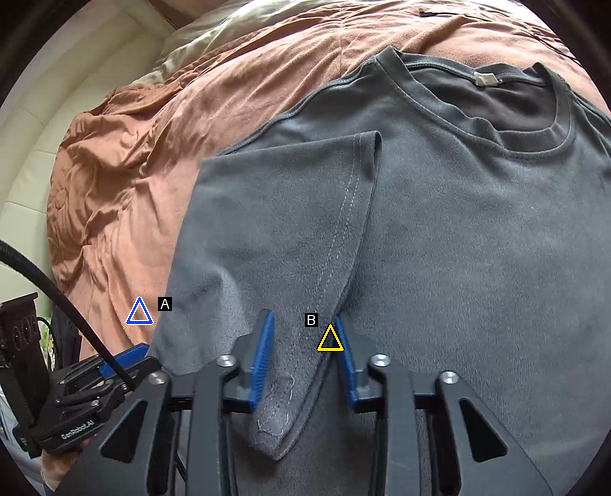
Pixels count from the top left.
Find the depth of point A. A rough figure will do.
19 cm
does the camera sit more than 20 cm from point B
no
